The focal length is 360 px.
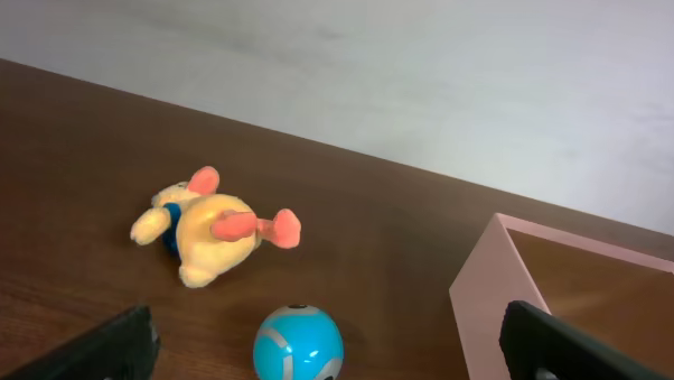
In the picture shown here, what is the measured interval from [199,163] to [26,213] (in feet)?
0.61

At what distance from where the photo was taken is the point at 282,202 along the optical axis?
435 mm

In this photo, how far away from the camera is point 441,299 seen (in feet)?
1.19

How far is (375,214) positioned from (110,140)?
13.63 inches

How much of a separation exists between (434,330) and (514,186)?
41.6 centimetres

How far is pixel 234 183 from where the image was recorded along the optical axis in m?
0.44

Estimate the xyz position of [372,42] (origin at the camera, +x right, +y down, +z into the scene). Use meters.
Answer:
(0.052, -0.218, 0.537)

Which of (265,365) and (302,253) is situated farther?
(302,253)

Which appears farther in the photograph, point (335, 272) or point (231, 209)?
point (335, 272)

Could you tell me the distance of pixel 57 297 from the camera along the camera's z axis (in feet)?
0.84

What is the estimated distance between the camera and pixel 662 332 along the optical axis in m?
0.33

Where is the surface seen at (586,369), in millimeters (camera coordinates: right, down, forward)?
(45, 33, 66)

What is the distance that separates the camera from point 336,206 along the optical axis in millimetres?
460

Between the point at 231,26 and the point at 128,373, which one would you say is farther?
the point at 231,26

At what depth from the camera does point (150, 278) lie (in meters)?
0.29

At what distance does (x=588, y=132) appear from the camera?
1.957 feet

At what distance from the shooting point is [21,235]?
0.29m

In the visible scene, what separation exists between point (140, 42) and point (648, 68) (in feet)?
2.52

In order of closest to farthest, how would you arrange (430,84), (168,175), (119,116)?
(168,175), (119,116), (430,84)

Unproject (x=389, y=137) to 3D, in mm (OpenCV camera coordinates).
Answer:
(87, -88, 609)

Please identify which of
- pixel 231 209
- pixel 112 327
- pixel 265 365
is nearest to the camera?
pixel 112 327

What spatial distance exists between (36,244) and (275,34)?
15.71 inches

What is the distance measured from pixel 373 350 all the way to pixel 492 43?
0.47 metres
